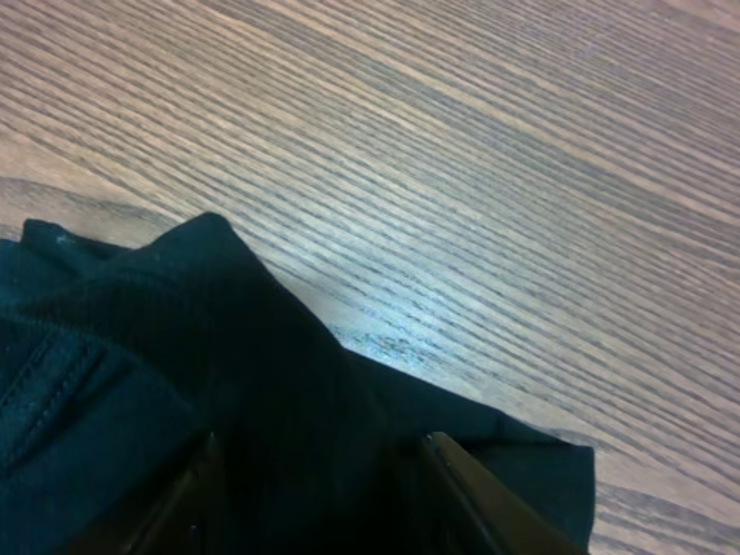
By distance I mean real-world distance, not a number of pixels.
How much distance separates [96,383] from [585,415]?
0.163m

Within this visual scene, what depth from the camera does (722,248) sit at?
0.208 meters

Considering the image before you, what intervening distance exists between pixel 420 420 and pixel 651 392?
0.089 m

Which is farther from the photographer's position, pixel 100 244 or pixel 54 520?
pixel 100 244

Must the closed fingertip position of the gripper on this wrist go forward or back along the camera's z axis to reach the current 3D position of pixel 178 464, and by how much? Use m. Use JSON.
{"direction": "back", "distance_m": 0.021}

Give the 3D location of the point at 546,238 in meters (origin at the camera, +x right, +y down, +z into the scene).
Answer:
(0.066, -0.015, 0.196)

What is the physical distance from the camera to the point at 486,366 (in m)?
0.184

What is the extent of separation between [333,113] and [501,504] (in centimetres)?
15.8

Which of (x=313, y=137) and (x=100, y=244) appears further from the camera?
(x=313, y=137)

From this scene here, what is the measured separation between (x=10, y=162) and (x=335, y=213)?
0.392 feet

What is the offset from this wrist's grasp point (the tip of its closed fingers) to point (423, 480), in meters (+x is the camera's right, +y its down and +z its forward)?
(0.020, 0.003, 0.000)

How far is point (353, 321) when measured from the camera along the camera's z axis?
0.586 feet

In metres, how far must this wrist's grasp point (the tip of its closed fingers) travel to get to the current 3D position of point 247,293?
0.038

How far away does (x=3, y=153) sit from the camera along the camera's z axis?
167mm

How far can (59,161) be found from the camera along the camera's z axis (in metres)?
0.170

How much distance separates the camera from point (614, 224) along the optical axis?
202mm

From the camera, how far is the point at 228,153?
181 mm

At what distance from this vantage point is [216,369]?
0.101 metres

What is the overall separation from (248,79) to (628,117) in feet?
0.497

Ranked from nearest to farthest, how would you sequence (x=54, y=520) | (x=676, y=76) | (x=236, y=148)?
(x=54, y=520)
(x=236, y=148)
(x=676, y=76)

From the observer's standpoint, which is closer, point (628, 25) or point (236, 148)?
point (236, 148)

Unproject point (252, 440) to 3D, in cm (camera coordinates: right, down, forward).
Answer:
(-2.4, 3.3, 10.1)

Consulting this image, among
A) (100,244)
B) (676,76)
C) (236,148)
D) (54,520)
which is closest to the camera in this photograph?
(54,520)

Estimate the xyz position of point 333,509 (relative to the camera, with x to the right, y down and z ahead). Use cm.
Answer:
(-0.8, 4.8, 10.3)

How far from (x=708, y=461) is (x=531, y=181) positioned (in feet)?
0.391

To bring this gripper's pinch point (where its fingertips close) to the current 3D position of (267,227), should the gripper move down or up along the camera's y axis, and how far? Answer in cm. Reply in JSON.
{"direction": "up", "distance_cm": 5.3}

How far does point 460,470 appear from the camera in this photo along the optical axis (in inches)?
3.01
